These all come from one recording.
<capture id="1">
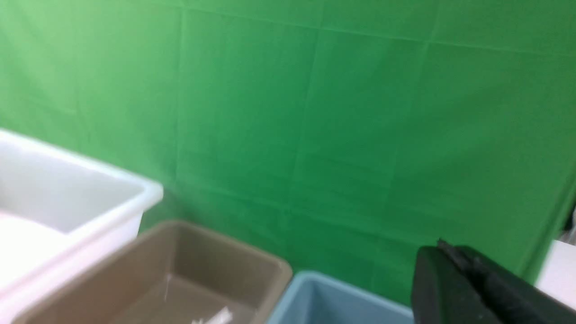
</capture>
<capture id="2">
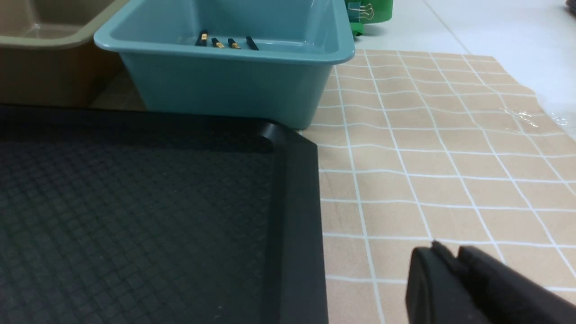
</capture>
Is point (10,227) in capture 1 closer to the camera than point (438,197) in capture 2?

no

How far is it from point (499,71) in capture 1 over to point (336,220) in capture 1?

about 0.286m

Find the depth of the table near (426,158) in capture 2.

about 0.408m

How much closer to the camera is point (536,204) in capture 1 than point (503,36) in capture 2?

0.222m

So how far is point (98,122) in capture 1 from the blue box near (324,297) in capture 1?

about 0.470m

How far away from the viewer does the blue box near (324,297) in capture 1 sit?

about 0.611m

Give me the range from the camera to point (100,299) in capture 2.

about 0.259m

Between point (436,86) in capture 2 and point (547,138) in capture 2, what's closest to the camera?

point (547,138) in capture 2

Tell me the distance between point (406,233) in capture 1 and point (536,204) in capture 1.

about 0.162m

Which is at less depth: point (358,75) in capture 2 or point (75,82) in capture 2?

point (75,82) in capture 2

